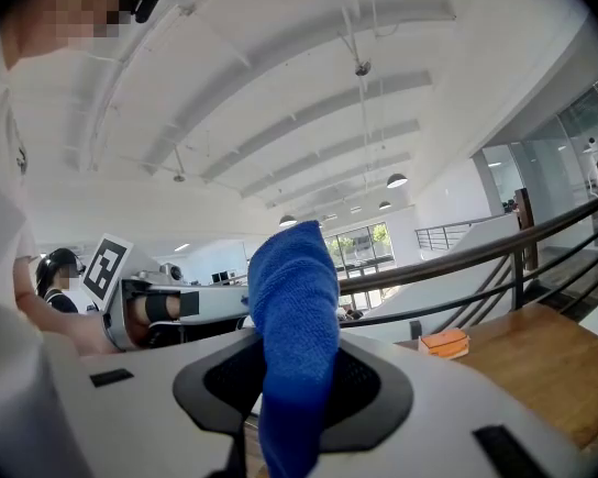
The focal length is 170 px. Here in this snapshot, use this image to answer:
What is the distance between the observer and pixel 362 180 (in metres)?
5.86

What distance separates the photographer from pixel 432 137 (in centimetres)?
306.2

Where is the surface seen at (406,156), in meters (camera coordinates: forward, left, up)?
(4.531, -3.416, 2.674)

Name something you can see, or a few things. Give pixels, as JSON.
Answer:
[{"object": "orange box", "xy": [445, 343]}]

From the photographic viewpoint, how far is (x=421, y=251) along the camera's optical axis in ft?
20.31

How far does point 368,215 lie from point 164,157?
24.103 feet

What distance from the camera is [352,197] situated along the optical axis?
700.3cm

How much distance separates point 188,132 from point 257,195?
3.35 meters

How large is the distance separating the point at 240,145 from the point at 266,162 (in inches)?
36.36

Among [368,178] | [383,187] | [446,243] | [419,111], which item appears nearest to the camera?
[419,111]

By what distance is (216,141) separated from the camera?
2.91m

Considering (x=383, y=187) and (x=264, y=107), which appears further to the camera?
(x=383, y=187)

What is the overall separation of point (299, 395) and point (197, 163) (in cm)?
441.3

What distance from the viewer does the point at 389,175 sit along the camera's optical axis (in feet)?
18.48

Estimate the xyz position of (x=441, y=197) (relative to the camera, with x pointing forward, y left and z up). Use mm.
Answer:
(3756, -3945, 1208)

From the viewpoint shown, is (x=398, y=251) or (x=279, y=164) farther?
(x=398, y=251)

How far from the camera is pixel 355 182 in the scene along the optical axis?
5.95 metres

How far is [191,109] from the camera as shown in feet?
6.28
